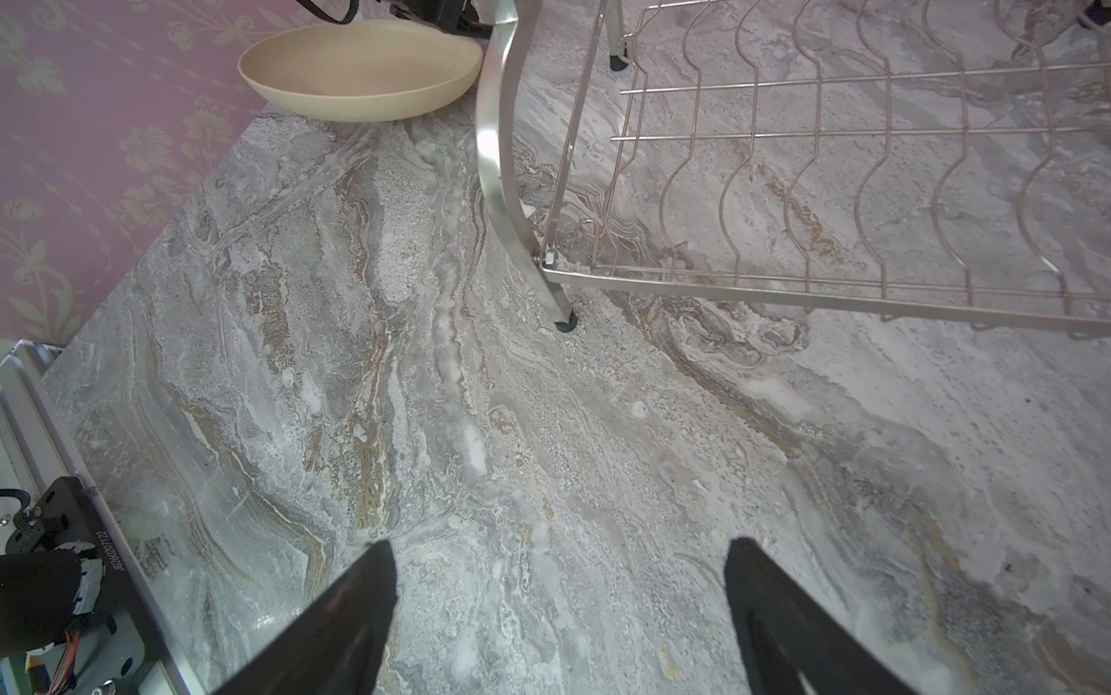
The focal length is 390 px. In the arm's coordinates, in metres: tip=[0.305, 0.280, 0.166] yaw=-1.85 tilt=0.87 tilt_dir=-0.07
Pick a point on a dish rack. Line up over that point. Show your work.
Dish rack: at (946, 259)
Where the gripper would land: (617, 527)
Error right in the image ≈ 0.207 m
Error up in the image ≈ 0.139 m
Image right, in the arm's axes = (cos(yaw), sin(yaw)) = (cos(-1.85), sin(-1.85)) = (-0.276, -0.961)
Image up, in the arm's axes = (-sin(yaw), cos(yaw)) = (0.961, -0.276)
Move = error right * image right + error up * image up = 0.207 * (-0.276, -0.961) + 0.139 * (0.961, -0.276) = (0.076, -0.237) m
New position = tip + move = (0.305, 0.280) + (0.076, -0.237) = (0.381, 0.043) m
Length of the move = sqrt(0.076^2 + (-0.237)^2) = 0.249 m
Lined up to begin with (within 0.02 m)? 0.249 >= 0.02, so no
